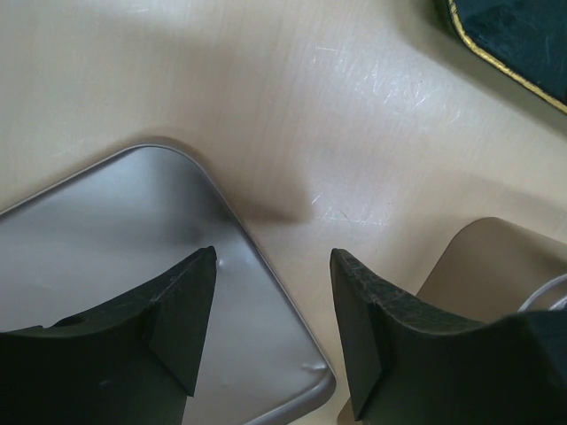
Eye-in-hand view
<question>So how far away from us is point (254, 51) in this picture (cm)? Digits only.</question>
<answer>13</answer>
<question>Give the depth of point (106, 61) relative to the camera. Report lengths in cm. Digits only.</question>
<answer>12</answer>
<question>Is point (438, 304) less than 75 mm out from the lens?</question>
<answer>no</answer>
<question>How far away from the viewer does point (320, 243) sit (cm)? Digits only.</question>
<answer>17</answer>
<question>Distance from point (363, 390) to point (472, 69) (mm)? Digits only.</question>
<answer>139</answer>
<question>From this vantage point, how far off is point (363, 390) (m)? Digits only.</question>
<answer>0.09</answer>
